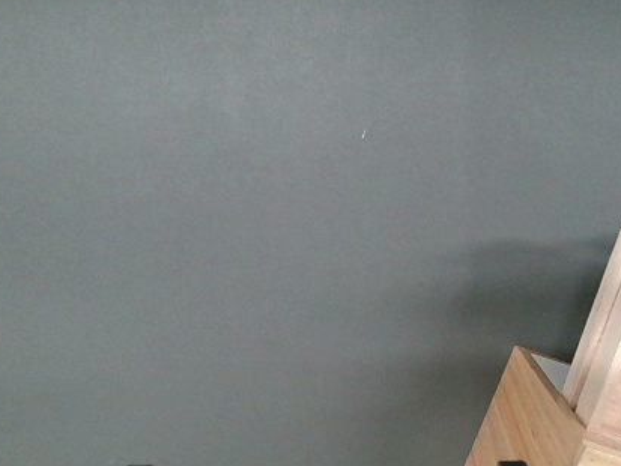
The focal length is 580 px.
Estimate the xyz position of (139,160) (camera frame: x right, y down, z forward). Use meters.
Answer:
(-0.162, -0.068, 0.583)

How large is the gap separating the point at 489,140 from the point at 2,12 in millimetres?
464

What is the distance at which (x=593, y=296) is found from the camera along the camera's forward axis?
54.4 cm

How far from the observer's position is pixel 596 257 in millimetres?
538

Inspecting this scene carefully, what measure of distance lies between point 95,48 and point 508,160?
397mm

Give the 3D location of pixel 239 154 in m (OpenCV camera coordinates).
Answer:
(-0.065, -0.074, 0.569)

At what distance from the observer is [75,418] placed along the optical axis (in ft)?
2.071

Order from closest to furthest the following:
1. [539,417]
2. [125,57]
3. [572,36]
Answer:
[539,417] → [572,36] → [125,57]

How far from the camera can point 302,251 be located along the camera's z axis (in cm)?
57.4

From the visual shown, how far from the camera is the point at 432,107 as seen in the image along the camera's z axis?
540mm

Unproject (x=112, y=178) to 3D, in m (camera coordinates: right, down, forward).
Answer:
(-0.190, -0.052, 0.588)

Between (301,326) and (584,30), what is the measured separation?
38.1 cm

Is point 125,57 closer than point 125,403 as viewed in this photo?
Yes

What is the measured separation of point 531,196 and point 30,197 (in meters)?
0.486

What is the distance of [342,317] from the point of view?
579mm

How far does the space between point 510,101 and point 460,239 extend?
135mm

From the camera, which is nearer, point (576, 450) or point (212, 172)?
point (576, 450)

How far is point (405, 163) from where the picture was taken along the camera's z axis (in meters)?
0.550

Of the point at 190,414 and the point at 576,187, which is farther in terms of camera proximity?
the point at 190,414

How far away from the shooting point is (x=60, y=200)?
1.963ft

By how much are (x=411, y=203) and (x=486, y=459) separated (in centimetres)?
25.4

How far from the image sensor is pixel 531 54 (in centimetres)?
52.2

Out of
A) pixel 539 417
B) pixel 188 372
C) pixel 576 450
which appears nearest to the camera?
pixel 576 450
